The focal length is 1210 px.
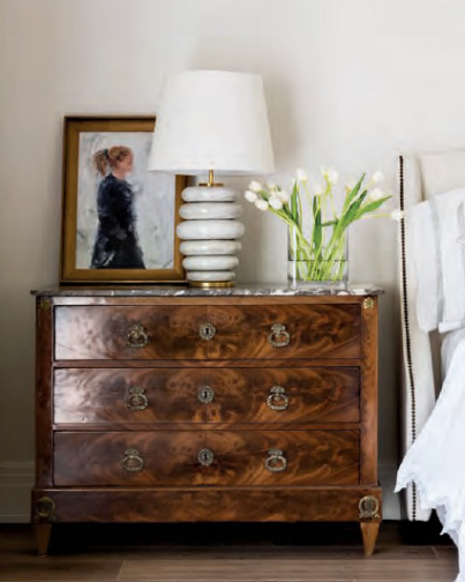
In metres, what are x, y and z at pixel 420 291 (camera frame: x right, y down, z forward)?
(0.55, 0.00, 3.49)

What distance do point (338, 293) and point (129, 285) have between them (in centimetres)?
68

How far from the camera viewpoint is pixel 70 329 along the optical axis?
3.31 meters

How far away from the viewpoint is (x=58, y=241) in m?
3.76

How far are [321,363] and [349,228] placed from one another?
603 mm

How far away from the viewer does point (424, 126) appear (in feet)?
12.2

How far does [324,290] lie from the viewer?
11.0 ft

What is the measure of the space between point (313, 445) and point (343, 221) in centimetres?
66

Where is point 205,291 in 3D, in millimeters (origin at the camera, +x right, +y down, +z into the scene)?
(-72, 1, 3313)

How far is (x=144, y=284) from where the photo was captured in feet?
12.0

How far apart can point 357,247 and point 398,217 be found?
0.28 meters

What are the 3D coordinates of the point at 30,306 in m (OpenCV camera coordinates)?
(-0.62, 0.05, 3.76)

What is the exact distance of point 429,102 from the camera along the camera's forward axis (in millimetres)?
3707

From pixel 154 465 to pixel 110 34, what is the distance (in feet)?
4.41

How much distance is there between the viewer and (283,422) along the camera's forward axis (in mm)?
3302

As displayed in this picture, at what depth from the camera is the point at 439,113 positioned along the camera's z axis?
3.71 m

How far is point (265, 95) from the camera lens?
373cm

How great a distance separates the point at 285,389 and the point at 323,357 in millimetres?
135
